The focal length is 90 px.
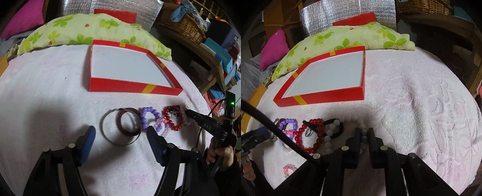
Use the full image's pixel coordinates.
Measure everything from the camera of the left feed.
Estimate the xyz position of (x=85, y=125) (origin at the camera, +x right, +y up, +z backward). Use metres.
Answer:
(-0.053, -0.033, -0.131)

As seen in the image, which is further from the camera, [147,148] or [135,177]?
[147,148]

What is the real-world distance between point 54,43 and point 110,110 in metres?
0.388

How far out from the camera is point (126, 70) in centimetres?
24.3

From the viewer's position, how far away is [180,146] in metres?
0.153

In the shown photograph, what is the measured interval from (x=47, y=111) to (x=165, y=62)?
0.580 meters

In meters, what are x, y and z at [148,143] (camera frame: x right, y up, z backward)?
(0.047, -0.068, -0.141)

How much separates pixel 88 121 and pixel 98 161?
0.209 ft

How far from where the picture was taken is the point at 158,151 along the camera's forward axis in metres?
0.075

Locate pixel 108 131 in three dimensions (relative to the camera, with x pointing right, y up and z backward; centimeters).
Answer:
(-1.8, -4.4, -13.6)

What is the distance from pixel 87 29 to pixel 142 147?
0.443 meters

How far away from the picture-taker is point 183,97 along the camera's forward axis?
275mm

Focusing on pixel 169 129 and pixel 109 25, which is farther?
pixel 109 25

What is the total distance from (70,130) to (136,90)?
0.491 feet

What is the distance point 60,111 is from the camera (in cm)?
13.0

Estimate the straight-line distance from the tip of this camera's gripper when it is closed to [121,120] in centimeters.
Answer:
2.5

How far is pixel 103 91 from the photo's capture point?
17.8 cm

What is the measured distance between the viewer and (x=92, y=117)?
0.142 metres

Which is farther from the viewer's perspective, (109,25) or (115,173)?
(109,25)

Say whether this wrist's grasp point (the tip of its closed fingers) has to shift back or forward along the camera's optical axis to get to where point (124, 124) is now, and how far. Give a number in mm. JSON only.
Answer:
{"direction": "forward", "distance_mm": 20}

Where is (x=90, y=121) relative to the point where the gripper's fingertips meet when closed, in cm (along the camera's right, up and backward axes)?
(-4.7, 0.6, -0.6)

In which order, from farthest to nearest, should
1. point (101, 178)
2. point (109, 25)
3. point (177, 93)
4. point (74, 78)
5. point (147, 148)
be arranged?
point (109, 25), point (177, 93), point (74, 78), point (147, 148), point (101, 178)

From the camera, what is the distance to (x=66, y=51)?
0.819 ft

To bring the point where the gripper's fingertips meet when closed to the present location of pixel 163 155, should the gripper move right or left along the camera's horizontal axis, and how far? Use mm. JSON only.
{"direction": "right", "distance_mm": 39}

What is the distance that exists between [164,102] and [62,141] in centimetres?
23.0

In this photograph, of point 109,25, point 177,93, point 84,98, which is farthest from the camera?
point 109,25

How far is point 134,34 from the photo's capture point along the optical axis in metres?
0.352
